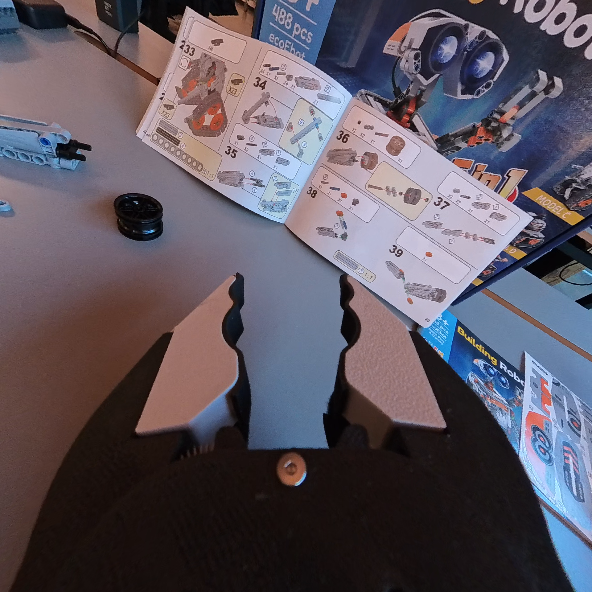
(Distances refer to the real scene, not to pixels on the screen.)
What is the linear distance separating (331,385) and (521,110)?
235 millimetres

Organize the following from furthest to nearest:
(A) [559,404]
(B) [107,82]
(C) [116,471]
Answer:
1. (B) [107,82]
2. (A) [559,404]
3. (C) [116,471]

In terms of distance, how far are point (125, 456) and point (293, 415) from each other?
115 millimetres

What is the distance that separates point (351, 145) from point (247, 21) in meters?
6.265

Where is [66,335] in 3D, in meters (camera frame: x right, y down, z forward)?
(-0.126, 0.021, 0.136)

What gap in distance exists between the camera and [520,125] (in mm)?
178

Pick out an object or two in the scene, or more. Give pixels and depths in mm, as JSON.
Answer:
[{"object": "black wheel", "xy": [138, 216], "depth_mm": 180}, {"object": "open instruction booklet", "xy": [288, 154], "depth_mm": 223}, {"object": "large printed box", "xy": [448, 96], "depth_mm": 186}, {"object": "grey table", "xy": [80, 288], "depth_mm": 152}, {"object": "part-built grey assembly", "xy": [35, 144], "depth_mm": 182}]

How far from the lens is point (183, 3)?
1869 millimetres

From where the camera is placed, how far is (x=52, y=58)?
0.282m

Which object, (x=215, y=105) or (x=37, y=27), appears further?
(x=37, y=27)

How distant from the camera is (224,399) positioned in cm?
6.8

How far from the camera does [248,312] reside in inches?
7.41

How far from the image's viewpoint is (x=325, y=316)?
21.5 centimetres

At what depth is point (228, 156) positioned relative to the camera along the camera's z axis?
232 mm

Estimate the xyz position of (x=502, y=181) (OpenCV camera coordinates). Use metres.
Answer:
(0.167, -0.093, 0.201)

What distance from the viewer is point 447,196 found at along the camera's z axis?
21.3 centimetres

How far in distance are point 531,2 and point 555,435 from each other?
0.333m

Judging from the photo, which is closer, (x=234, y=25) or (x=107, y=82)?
(x=107, y=82)
